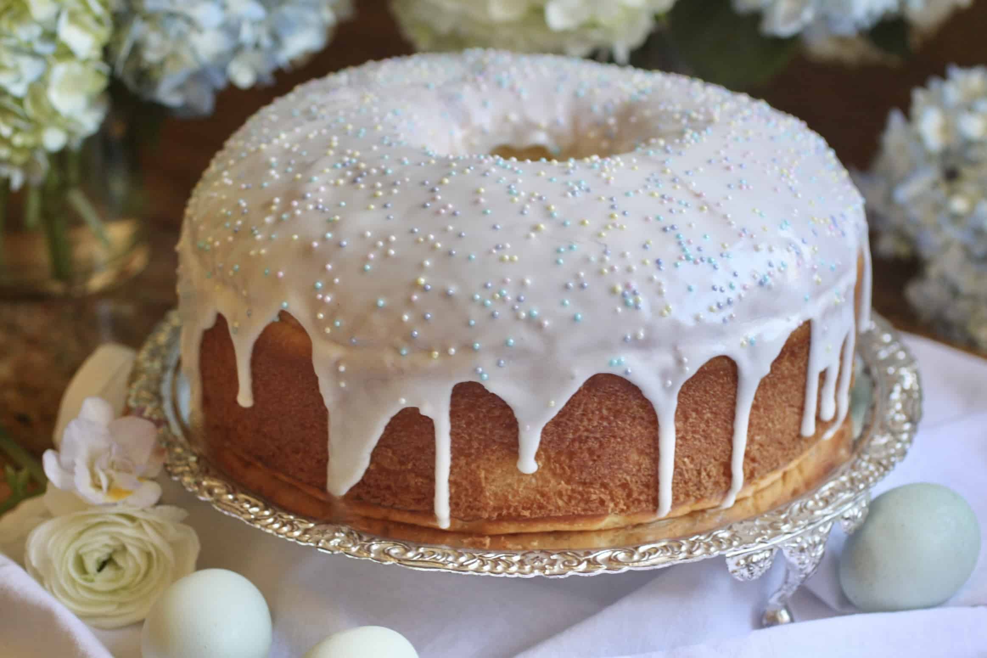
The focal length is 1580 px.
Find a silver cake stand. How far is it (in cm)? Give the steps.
Position in the image: (731, 544)
Edges: (169, 472), (867, 490)
Apparent size = sqrt((867 - 169)**2 + (490 - 472)**2) = 698 px
Real size ~ 25.7 cm
Depth = focal length * real size / apparent size = 1580 * 25.7 / 698 = 58.2 cm
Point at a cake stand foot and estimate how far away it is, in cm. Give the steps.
Position in the image: (797, 571)
Edges: (769, 625), (827, 521)
Apparent size = sqrt((827 - 769)**2 + (625 - 521)**2) = 119 px
Real size ~ 4.4 cm
Depth = focal length * real size / apparent size = 1580 * 4.4 / 119 = 58.4 cm
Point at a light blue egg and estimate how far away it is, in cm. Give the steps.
Position in the image: (910, 549)
Edges: (847, 597), (969, 506)
Apparent size = sqrt((969 - 847)**2 + (597 - 506)**2) = 152 px
Real size ~ 5.6 cm
Depth = focal length * real size / apparent size = 1580 * 5.6 / 152 = 58.2 cm
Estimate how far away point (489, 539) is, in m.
0.569
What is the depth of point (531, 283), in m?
0.538
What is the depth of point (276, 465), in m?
0.596
